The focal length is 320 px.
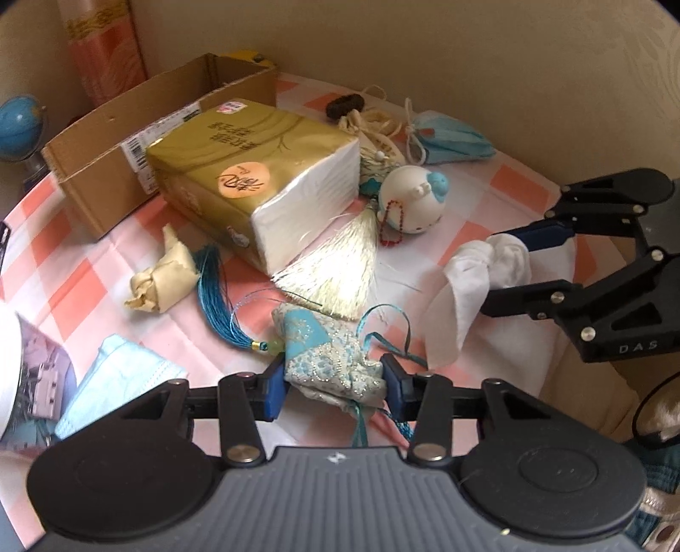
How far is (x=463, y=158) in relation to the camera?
10.75 inches

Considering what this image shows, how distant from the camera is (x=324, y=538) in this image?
3.7cm

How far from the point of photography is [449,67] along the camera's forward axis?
0.275 metres

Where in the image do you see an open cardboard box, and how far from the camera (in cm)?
[127,140], 19.0 cm

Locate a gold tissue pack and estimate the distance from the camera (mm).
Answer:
(254, 182), 165 mm

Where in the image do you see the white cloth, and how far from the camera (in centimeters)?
(475, 276), 15.5 centimeters

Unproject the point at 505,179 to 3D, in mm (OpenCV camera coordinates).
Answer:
(166, -105, 269)

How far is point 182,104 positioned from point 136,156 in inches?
6.76

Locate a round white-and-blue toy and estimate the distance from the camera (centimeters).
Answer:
(414, 204), 18.9 centimeters

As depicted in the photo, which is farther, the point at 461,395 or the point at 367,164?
the point at 367,164

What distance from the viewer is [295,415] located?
0.158 meters

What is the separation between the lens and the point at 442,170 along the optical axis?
26.8 cm

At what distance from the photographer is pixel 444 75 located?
0.941ft

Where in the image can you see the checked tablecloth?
(63, 237)

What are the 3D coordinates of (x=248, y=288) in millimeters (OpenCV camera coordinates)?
(-57, 2, 200)

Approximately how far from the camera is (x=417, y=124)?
0.860 feet

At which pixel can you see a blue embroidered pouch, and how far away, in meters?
(332, 361), 0.132 meters

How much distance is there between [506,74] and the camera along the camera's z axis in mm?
241

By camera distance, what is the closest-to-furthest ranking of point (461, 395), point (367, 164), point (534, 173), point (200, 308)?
point (461, 395)
point (200, 308)
point (367, 164)
point (534, 173)

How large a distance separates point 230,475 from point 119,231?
0.258 m

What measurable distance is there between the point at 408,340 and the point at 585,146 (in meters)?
0.291

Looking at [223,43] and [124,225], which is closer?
[124,225]

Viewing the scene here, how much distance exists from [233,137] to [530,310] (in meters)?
0.211
